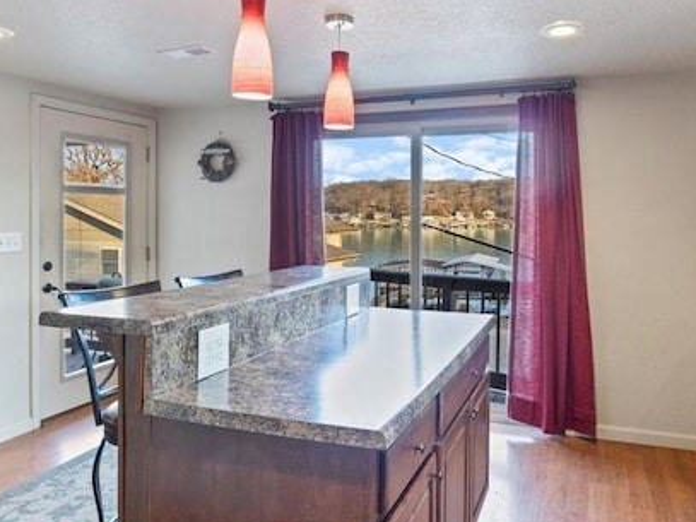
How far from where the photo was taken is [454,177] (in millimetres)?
3834

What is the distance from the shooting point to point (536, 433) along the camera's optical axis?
3.52 m

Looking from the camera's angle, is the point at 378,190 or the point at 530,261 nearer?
the point at 530,261

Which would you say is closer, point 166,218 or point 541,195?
point 541,195

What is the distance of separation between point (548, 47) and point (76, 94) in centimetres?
314

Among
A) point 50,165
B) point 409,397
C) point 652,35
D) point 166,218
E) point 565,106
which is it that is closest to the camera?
point 409,397

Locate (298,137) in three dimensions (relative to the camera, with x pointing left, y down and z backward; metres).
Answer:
(0.35, -0.88, -4.05)

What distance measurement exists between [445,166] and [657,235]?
55.6 inches

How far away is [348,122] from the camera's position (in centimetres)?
214

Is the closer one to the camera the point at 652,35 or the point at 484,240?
the point at 652,35

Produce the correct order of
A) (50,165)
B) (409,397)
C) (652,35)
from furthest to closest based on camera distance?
(50,165), (652,35), (409,397)

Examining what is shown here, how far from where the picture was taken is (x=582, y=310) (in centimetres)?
333

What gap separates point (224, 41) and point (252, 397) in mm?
1960

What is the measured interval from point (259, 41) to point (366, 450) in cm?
115

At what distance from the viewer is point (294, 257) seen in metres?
4.09

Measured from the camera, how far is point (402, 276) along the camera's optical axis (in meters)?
4.11

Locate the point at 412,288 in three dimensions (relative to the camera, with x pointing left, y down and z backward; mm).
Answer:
(-474, 191, -4056)

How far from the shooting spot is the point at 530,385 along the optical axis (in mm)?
3506

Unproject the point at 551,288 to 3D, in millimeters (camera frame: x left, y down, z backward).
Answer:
(-1248, 166, -3387)

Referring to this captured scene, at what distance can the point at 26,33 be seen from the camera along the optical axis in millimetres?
2701

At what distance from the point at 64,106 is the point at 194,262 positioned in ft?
4.78

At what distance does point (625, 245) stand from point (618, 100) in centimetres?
88

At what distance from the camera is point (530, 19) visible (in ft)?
7.59
